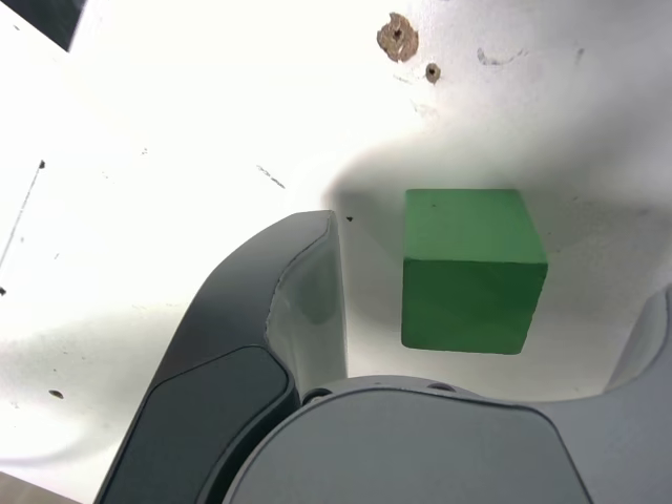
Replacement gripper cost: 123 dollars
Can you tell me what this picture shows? A grey robot gripper is positioned around a green block on a worn, marked white surface.
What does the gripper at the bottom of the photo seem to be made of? Probably grey plastic
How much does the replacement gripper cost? 123 dollars
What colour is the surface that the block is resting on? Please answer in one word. White
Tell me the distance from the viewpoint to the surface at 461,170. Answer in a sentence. Judging by eye, the surface at 461,170 is 14.0 cm from the camera.
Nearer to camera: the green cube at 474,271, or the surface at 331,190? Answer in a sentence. Between the green cube at 474,271 and the surface at 331,190, the one that comes first in depth is the green cube at 474,271.
